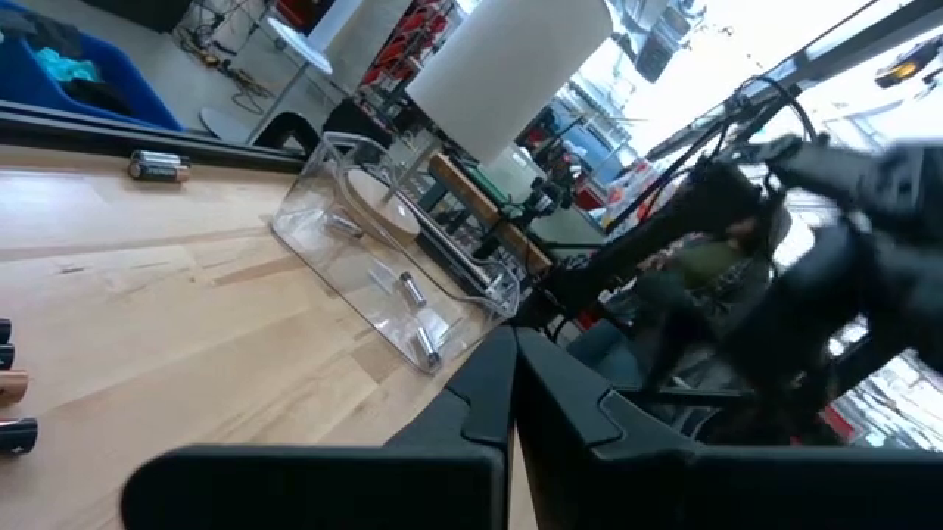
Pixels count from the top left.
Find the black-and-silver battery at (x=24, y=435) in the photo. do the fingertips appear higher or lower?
higher

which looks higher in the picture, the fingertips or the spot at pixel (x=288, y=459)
the fingertips

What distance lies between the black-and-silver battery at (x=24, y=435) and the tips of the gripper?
216 millimeters

